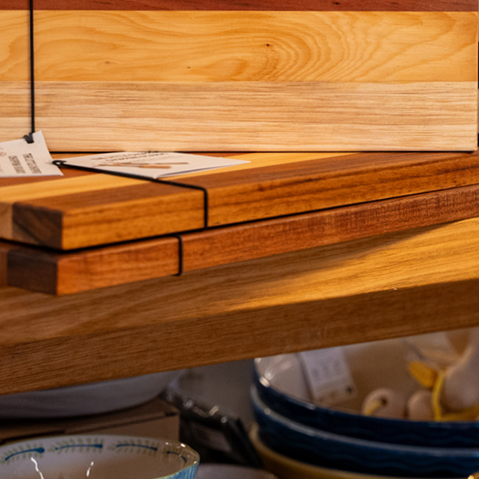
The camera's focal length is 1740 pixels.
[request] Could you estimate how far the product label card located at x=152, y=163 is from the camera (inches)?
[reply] Approximately 37 in.
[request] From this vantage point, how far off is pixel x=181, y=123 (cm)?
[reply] 98 cm from the camera.
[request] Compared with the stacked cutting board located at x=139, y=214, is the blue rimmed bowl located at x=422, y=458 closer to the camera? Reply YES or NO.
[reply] NO
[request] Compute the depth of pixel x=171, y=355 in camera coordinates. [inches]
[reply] Roughly 39 in.
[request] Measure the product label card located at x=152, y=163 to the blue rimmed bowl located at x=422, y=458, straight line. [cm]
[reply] Roughly 37 cm.
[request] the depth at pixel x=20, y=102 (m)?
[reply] It's about 0.98 m away.
